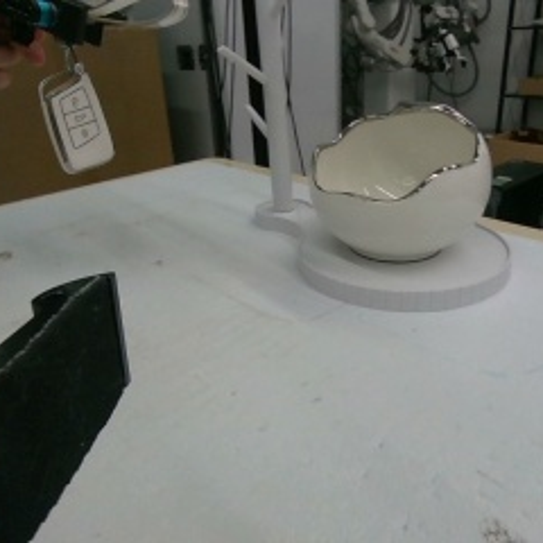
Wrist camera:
**From the point of view of a person staring straight into this camera, is the fob toward their right or left?**
right

**Looking at a transparency of this image from the side where it reads correctly, is the fob to the left or right?**
left

**Turning the image 90 degrees counterclockwise, in which half would the bowl at pixel (388, 152) land, bottom or top?**
top

